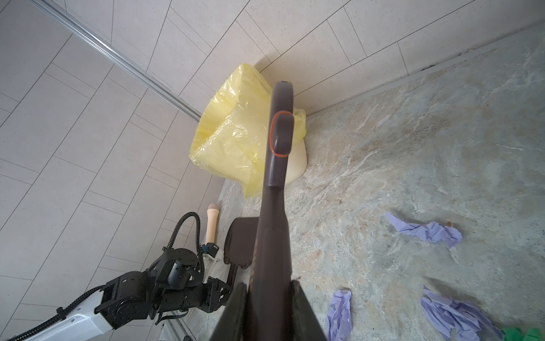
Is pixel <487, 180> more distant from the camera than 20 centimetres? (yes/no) Yes.
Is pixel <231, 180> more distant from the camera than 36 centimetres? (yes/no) Yes.
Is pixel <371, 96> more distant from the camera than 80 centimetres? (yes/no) No.
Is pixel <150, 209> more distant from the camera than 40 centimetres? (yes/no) Yes.
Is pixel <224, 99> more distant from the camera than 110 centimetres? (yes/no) No.
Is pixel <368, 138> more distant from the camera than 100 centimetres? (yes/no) No.
